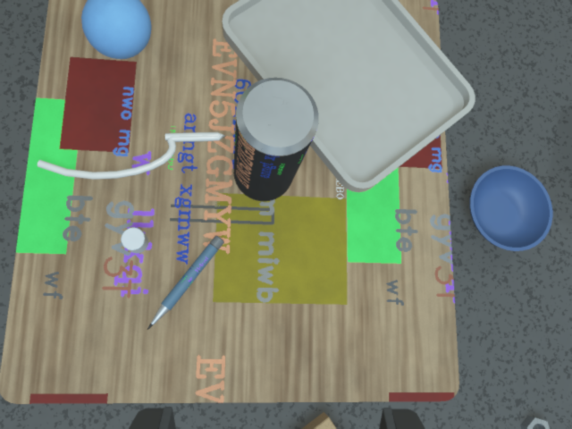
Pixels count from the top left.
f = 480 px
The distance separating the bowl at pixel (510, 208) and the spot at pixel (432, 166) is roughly 0.083 metres.
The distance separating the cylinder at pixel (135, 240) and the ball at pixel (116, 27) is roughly 0.174 metres.
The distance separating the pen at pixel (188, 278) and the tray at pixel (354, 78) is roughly 0.242 metres.
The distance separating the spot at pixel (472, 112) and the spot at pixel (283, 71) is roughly 0.189 metres.
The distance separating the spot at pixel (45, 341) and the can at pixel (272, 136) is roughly 0.251 metres.
